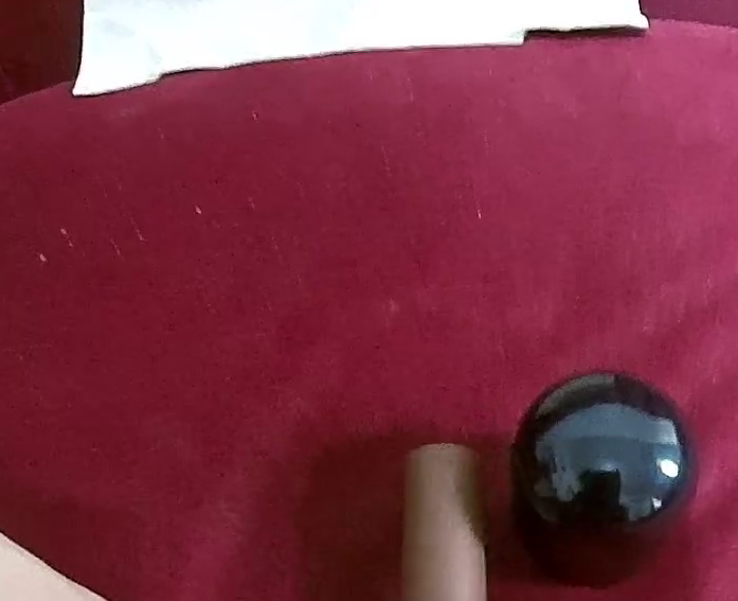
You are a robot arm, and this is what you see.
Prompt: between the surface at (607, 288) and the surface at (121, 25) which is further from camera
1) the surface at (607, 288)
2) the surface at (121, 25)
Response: 2

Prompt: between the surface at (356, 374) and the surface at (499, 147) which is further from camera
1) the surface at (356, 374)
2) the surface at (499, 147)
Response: 2

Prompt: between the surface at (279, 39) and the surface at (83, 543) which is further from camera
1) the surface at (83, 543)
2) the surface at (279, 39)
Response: 2

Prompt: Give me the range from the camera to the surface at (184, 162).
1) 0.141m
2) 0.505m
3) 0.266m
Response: 3

